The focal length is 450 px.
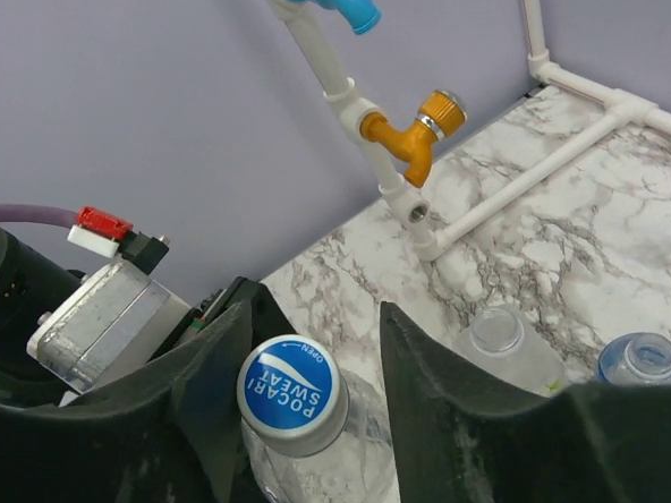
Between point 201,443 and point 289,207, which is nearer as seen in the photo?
point 201,443

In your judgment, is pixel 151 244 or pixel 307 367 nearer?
pixel 307 367

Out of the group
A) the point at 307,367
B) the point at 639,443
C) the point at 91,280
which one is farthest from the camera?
the point at 91,280

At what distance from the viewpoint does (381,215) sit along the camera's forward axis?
2.534ft

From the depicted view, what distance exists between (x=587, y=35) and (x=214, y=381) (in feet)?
2.57

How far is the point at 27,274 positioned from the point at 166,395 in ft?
0.58

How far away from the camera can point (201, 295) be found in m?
0.82

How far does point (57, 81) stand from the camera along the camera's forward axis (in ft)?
1.71

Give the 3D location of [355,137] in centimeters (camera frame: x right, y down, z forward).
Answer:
(2.0, -11.5, 45.0)

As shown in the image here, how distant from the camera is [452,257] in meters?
0.66

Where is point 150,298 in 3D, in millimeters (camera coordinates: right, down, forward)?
(-71, 18, 170)

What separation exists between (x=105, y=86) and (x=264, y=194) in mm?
276

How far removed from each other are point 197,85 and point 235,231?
0.25 m

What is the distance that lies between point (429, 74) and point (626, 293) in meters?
0.43

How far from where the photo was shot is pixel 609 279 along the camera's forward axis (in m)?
0.55

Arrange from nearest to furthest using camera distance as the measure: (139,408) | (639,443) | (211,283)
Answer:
(639,443) → (139,408) → (211,283)

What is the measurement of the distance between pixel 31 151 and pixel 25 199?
0.244 ft

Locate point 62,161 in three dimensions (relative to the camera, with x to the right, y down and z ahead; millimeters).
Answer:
(-358, -118, 579)

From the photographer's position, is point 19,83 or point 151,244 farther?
point 19,83

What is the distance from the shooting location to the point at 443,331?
60.7 cm

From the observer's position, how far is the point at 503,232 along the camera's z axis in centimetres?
64.9

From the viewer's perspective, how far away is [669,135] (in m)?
0.62

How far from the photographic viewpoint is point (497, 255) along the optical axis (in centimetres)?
63.3
